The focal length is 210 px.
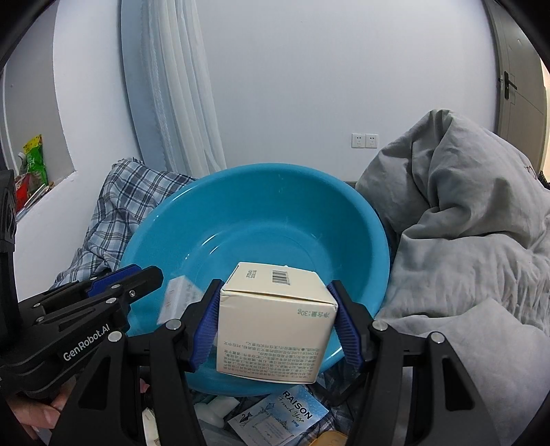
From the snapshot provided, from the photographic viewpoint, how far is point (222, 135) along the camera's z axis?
120.2cm

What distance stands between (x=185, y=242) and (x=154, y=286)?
206 mm

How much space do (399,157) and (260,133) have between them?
1053 mm

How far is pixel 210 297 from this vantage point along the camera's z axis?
9.7 cm

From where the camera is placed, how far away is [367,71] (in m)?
0.845

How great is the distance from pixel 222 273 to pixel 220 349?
0.758ft

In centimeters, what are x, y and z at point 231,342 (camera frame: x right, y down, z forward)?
(-2.1, 5.6, 9.3)

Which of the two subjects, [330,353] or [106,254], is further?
[106,254]

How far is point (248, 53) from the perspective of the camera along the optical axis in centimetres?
85.8

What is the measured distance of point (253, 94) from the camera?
3.362ft

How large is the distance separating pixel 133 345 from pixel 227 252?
0.948ft

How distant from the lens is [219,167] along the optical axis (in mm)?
955

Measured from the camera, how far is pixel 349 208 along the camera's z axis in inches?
10.59

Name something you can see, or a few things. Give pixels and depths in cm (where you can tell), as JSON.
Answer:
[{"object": "grey duvet", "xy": [464, 240]}, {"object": "white bottle", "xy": [217, 408]}, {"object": "RAISON packet", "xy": [278, 417]}, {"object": "cream box", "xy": [275, 323], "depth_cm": 9.3}]

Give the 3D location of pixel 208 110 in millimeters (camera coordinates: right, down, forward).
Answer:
(-288, -523, 794)

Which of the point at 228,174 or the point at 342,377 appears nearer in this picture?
the point at 342,377

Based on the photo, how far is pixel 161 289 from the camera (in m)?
0.267

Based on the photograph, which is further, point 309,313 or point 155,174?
point 155,174
